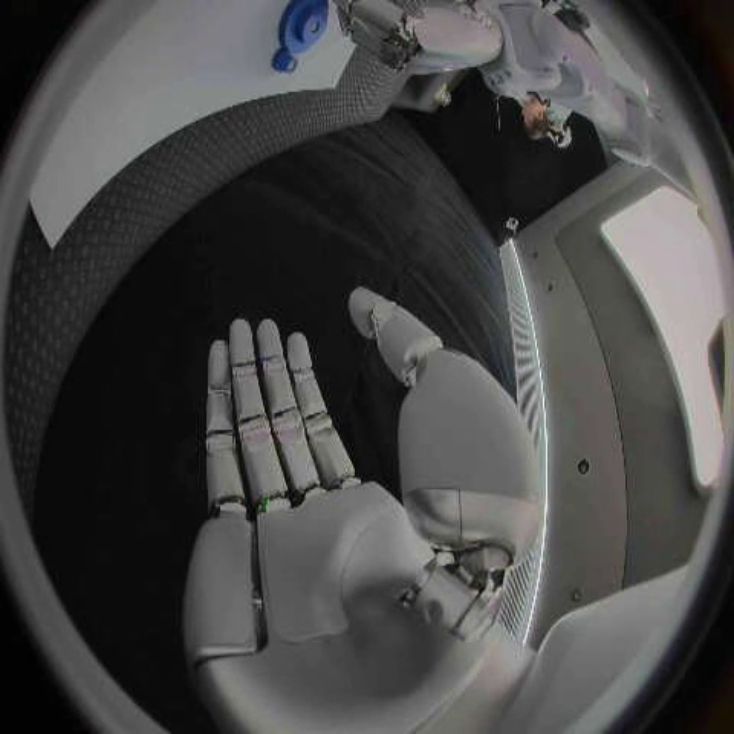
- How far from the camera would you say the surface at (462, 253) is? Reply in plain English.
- From where the picture was taken, the surface at (462, 253) is about 60.1 inches away.
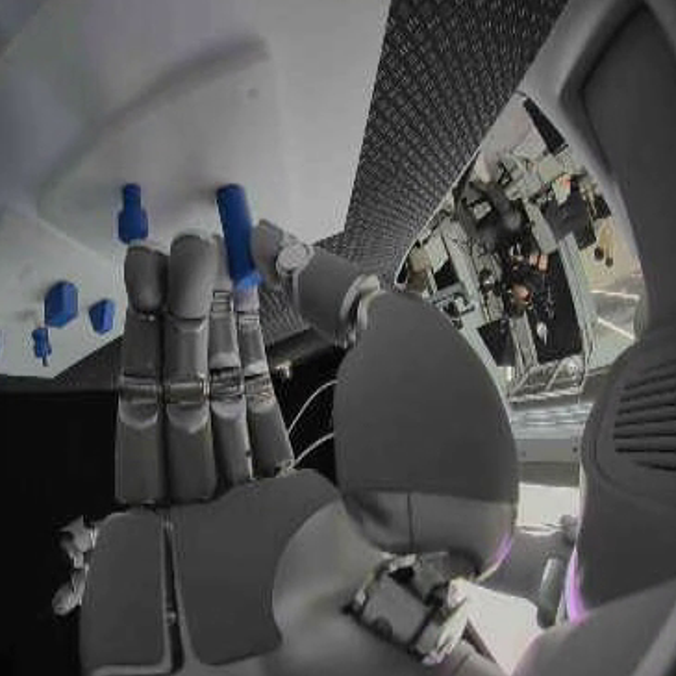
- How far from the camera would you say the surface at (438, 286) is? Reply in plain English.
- From where the picture was taken, the surface at (438, 286) is about 62.4 inches away.
